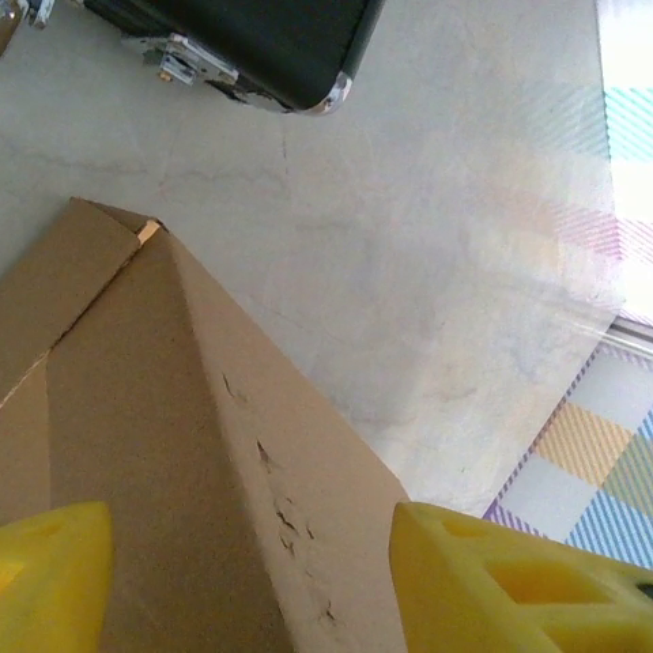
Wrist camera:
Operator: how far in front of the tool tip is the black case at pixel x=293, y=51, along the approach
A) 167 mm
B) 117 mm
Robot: B
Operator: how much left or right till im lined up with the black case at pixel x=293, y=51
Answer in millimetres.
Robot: 13 mm to the right
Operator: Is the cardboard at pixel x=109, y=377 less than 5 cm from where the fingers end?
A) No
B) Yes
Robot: A
